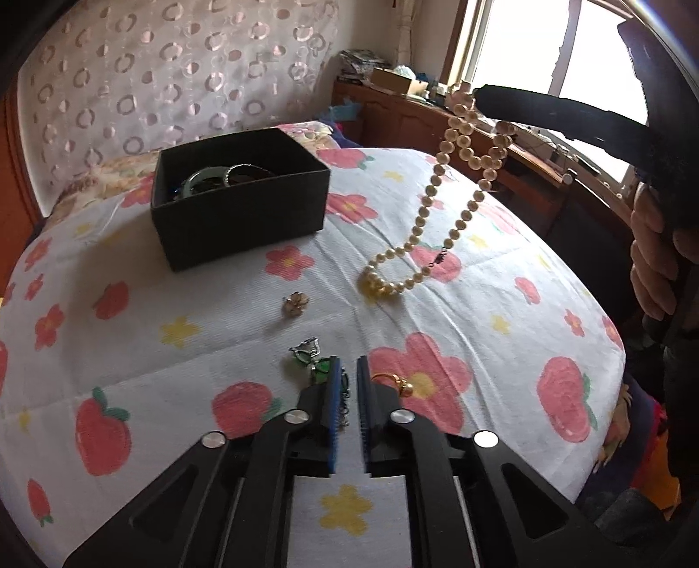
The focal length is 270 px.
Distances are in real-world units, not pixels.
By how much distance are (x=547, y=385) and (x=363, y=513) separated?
0.162 meters

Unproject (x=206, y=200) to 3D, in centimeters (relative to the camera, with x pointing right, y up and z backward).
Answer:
(-8.9, 6.0, -14.3)

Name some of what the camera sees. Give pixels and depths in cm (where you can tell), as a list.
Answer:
- gold ring [400,382]
- black box [245,206]: 16.3 cm
- small flower earring [295,304]: 16.0 cm
- necklace [424,212]

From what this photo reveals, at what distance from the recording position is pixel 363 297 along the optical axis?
0.601ft

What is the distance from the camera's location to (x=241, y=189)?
0.151 m

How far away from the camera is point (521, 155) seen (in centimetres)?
93.0

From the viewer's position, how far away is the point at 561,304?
0.733ft

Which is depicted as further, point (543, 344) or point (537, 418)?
point (543, 344)

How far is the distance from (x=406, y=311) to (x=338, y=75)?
2330mm

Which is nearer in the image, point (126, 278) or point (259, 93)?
point (126, 278)

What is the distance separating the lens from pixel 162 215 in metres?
0.132

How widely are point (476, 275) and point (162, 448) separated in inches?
10.34

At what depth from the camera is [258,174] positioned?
0.734 ft

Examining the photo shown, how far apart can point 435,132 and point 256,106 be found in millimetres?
1293

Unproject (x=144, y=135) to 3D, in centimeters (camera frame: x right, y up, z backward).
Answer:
(-139.7, 110.1, -117.5)

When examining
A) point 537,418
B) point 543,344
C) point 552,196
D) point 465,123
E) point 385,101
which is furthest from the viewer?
point 385,101

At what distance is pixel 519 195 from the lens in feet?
3.392

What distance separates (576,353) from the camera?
0.183 m
